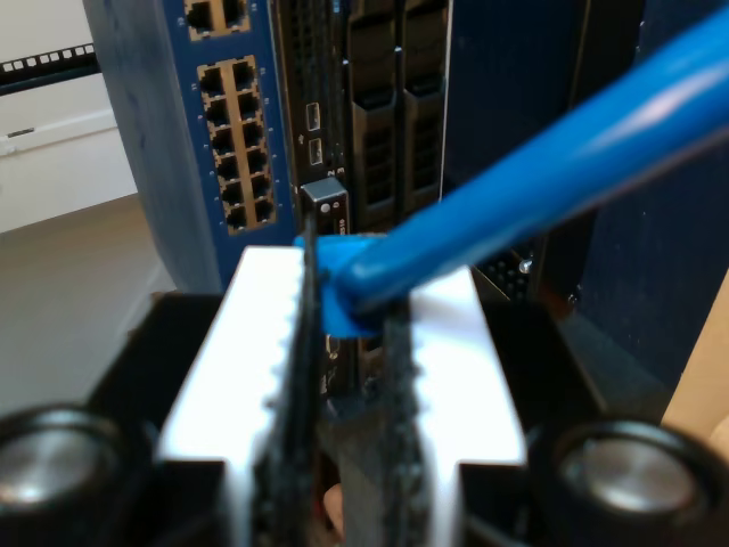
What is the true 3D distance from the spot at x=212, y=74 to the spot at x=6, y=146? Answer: Approx. 2160 millimeters
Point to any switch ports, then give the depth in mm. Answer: x=234, y=137, 338 millimeters
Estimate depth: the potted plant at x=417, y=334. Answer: No potted plant in this image
